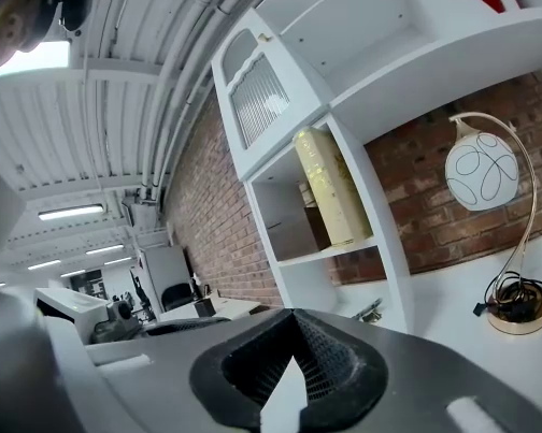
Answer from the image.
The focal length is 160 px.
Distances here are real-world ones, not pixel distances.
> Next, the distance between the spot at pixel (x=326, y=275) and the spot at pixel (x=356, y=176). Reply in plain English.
The distance separating the spot at pixel (x=326, y=275) and the spot at pixel (x=356, y=176) is roughly 40.2 cm.
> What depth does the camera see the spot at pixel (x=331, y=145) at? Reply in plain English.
As far as I can tell, the spot at pixel (x=331, y=145) is 27.8 cm from the camera.
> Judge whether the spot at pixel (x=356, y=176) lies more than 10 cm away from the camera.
yep
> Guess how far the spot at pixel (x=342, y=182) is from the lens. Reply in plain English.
The distance from the camera to the spot at pixel (x=342, y=182) is 25.8 cm.
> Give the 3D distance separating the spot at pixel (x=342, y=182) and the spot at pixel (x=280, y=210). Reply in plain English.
In the real scene, the spot at pixel (x=342, y=182) and the spot at pixel (x=280, y=210) are separated by 25.8 cm, point to point.
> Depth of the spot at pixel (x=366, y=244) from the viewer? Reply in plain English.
The z-distance from the camera to the spot at pixel (x=366, y=244) is 24.6 cm.
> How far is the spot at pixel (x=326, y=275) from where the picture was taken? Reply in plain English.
The depth at the spot at pixel (x=326, y=275) is 53.2 cm.
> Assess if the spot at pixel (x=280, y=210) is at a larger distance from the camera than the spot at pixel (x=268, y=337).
yep
